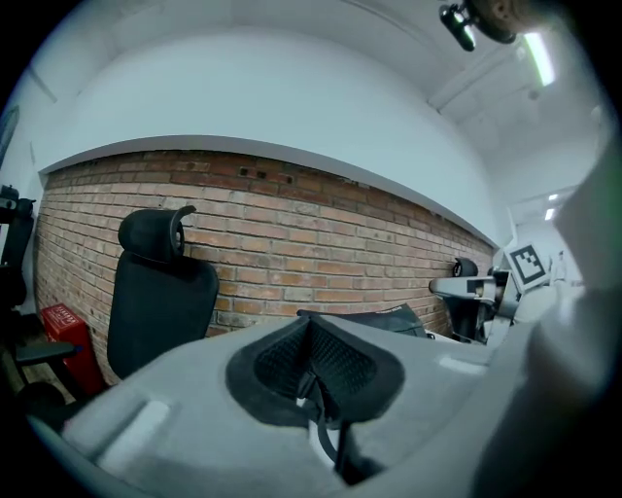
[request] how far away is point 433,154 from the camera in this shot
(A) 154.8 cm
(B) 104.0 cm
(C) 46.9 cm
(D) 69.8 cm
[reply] (D) 69.8 cm
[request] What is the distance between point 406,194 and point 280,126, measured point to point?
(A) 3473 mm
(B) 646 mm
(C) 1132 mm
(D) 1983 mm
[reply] (B) 646 mm
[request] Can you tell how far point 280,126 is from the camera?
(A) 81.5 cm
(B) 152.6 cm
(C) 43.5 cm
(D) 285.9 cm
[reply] (C) 43.5 cm
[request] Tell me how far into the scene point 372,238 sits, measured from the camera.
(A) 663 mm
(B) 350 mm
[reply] (A) 663 mm
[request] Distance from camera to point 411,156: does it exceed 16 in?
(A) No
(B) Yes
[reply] (B) Yes
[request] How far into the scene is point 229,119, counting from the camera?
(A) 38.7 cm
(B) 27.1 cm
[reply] (A) 38.7 cm
